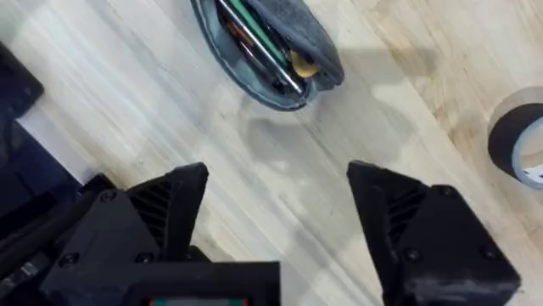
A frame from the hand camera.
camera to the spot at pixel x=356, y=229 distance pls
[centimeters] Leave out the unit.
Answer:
44.4
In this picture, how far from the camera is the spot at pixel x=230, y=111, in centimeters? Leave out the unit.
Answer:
40.8
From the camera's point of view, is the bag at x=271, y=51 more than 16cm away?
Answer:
Yes.
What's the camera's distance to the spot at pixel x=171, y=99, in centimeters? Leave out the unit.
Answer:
41.0
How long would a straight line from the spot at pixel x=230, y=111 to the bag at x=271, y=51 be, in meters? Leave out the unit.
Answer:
0.101
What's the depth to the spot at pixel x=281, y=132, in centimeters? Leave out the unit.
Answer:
41.0
